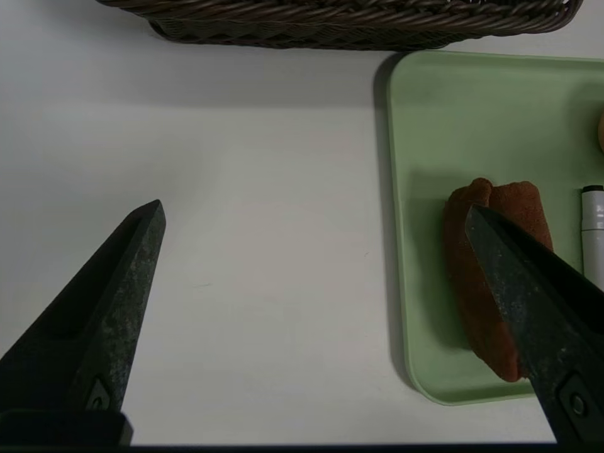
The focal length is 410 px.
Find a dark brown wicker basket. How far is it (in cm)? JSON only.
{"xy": [528, 17], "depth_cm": 23.4}
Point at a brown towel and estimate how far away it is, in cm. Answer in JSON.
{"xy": [514, 199], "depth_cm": 26.1}
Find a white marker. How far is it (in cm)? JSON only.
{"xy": [595, 228], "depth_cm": 32.0}
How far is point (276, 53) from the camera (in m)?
0.310
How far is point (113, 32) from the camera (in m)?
0.292
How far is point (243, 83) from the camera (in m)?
0.303
